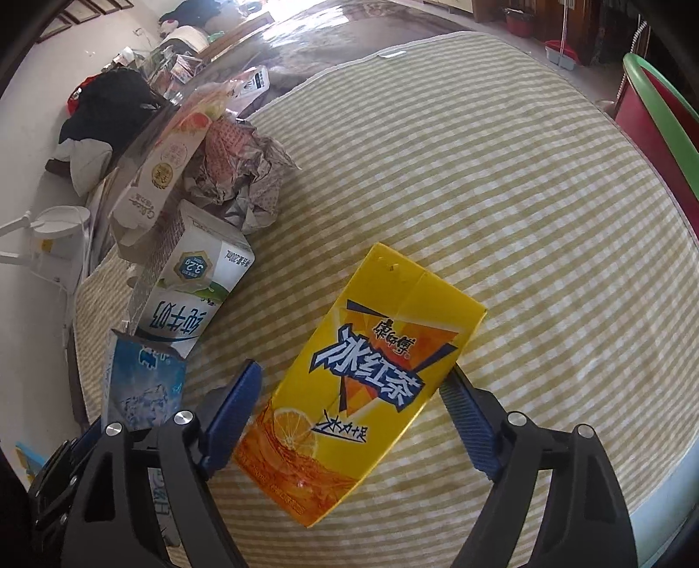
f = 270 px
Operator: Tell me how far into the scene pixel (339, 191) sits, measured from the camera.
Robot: Somewhere near 16.8 cm.
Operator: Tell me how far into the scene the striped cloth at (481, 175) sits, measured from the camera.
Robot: Somewhere near 14.0 cm.
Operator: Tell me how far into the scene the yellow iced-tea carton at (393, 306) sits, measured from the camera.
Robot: Somewhere near 10.5 cm.
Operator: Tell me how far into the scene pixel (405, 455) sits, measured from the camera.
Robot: Somewhere near 12.2 cm.
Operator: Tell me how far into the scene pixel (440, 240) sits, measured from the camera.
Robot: Somewhere near 14.1 cm.
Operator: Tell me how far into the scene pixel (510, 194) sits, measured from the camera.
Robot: Somewhere near 13.2 cm.
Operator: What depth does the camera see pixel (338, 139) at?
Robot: 17.8 cm.
